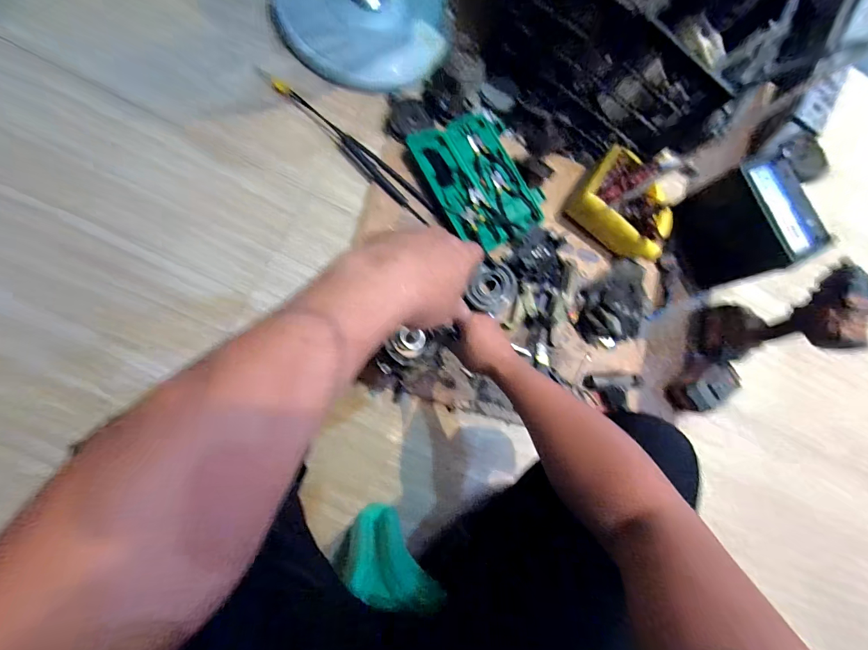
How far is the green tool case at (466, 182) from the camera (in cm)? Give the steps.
Opposite edges: (449, 122), (509, 243)
Physical size: about 29.0 cm
Size in the image = sqrt((509 - 449)^2 + (243 - 122)^2) = 135 px
Focal length: about 370 px
Depth = focal length * physical size / size in the image = 370 * 29.0 / 135 = 79.5 cm
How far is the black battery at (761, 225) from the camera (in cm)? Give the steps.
Opposite edges: (680, 265), (805, 194)
Physical size: about 32.9 cm
Size in the image = sqrt((805 - 680)^2 + (265 - 194)^2) = 144 px
Depth = focal length * physical size / size in the image = 370 * 32.9 / 144 = 84.5 cm
